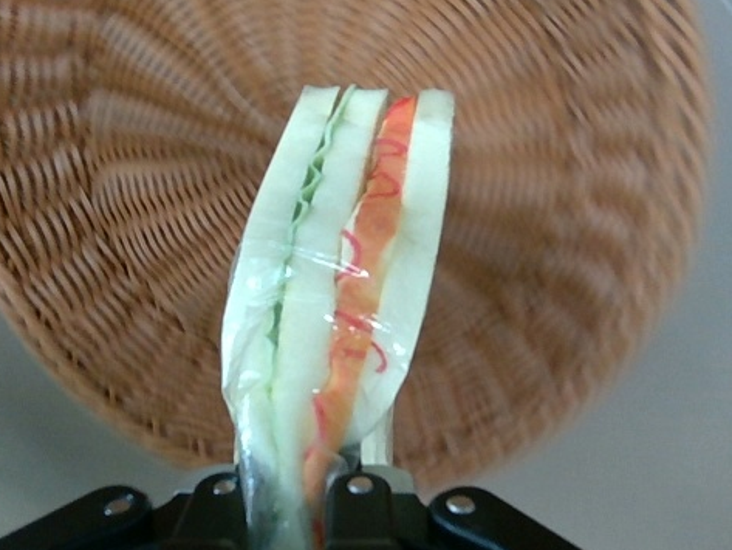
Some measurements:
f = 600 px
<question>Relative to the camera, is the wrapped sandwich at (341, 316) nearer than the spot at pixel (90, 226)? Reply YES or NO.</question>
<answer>YES</answer>
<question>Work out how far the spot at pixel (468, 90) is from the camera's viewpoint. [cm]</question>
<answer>24.7 cm</answer>
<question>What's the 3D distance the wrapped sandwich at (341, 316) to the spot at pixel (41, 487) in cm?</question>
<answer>30.8 cm</answer>
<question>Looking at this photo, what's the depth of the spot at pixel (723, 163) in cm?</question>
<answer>26.0 cm</answer>
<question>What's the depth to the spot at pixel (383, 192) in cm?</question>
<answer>15.1 cm</answer>
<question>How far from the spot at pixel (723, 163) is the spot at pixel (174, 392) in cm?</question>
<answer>26.8 cm</answer>
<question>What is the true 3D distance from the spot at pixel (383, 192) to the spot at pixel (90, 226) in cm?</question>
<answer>18.9 cm</answer>
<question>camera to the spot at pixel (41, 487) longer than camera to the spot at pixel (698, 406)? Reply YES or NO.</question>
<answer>YES</answer>
